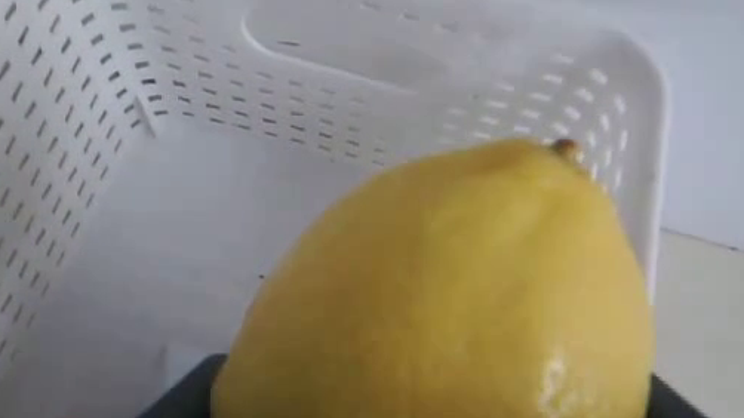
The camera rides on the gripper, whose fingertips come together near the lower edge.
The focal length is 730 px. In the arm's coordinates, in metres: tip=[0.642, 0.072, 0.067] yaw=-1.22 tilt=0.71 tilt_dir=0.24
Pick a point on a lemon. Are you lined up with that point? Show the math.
Lemon: pixel (434, 369)
Going straight down, the gripper lands at: (426, 411)
Error right in the picture: about -0.005 m
Error up in the picture: about 0.002 m
Picture right, in the arm's axes = (cos(yaw), sin(yaw)) = (cos(-1.22), sin(-1.22)) = (0.344, -0.939)
Picture up, in the arm's axes = (-sin(yaw), cos(yaw)) = (0.939, 0.344)
Move = error right * picture right + error up * picture up = -0.005 * (0.344, -0.939) + 0.002 * (0.939, 0.344) = (0.000, 0.005) m
New position = tip + move = (0.642, 0.072) + (0.000, 0.005) = (0.642, 0.077) m
Distance to move = sqrt(0.000^2 + 0.005^2) = 0.005 m
Lined up (within 0.02 m)? 0.005 < 0.02, so yes
